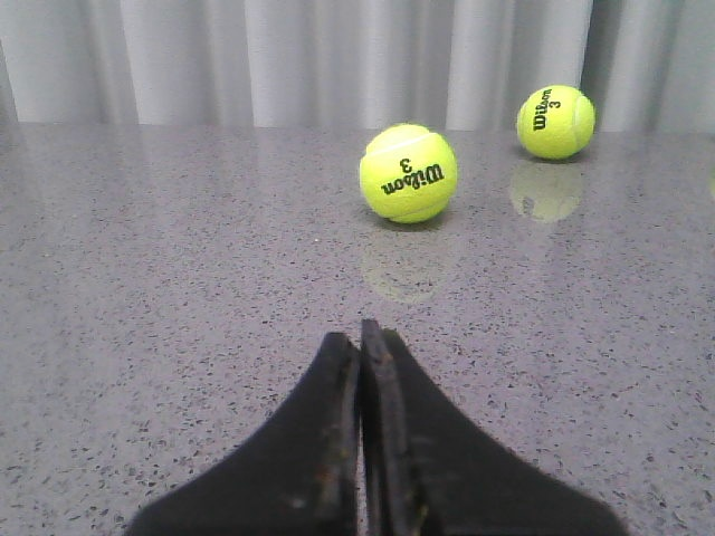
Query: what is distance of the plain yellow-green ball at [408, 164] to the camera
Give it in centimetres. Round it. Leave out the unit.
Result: 35
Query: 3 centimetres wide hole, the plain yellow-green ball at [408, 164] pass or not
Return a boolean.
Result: false
